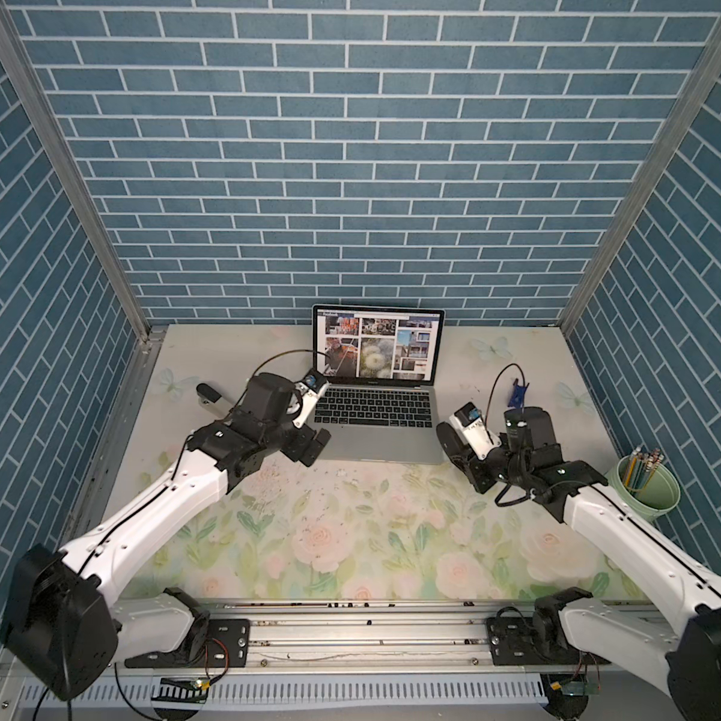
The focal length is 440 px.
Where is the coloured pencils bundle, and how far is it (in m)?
(642, 464), 0.781 m
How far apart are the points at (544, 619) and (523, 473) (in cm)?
23.3
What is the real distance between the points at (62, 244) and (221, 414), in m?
0.48
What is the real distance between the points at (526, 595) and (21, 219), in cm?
113.4
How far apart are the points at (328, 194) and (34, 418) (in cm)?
73.3
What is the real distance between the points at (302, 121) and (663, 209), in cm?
74.8
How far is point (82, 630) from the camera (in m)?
0.39
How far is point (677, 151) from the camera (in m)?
0.87
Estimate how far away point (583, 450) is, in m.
1.01
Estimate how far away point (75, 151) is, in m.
0.89
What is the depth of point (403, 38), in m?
0.74
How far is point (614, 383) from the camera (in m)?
1.06
